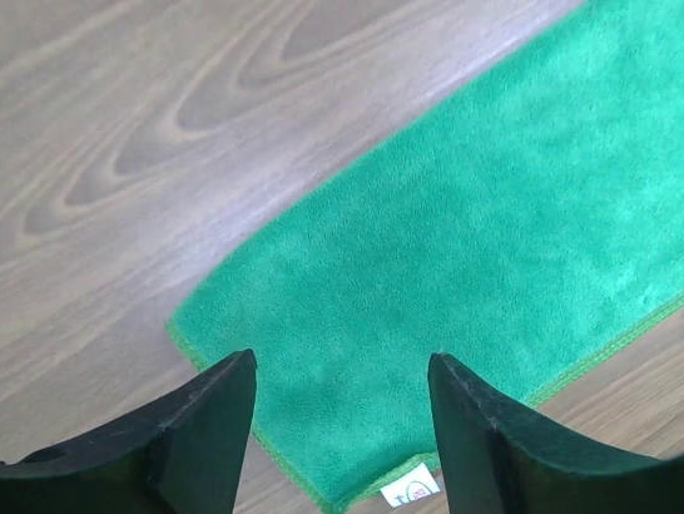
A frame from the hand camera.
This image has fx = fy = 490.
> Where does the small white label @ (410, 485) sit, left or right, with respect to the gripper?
right
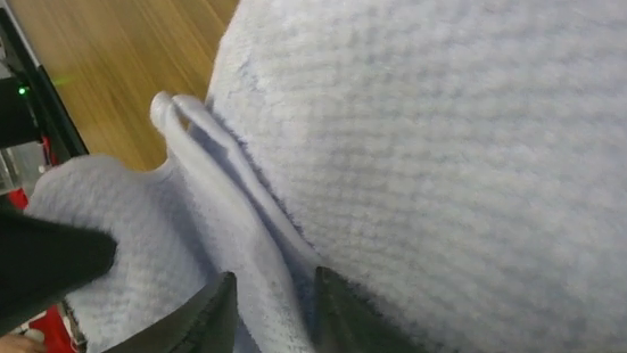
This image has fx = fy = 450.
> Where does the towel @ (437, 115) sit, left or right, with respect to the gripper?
right
